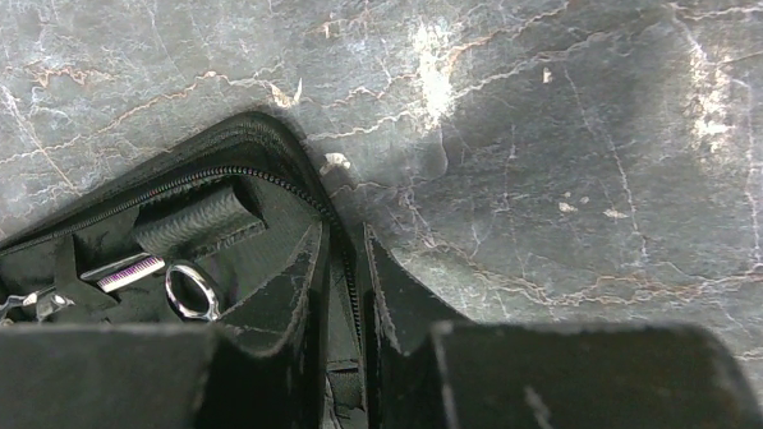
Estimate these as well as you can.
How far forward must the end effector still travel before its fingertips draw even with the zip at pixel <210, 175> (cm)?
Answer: 2.0 centimeters
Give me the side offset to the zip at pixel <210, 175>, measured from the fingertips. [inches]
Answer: 1.7 inches left
